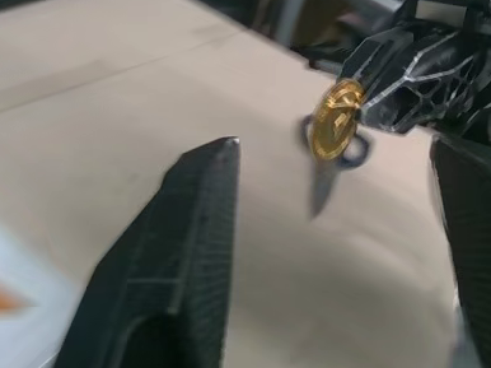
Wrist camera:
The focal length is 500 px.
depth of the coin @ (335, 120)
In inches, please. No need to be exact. 5 in.
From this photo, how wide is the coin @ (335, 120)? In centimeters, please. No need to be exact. 1 cm.
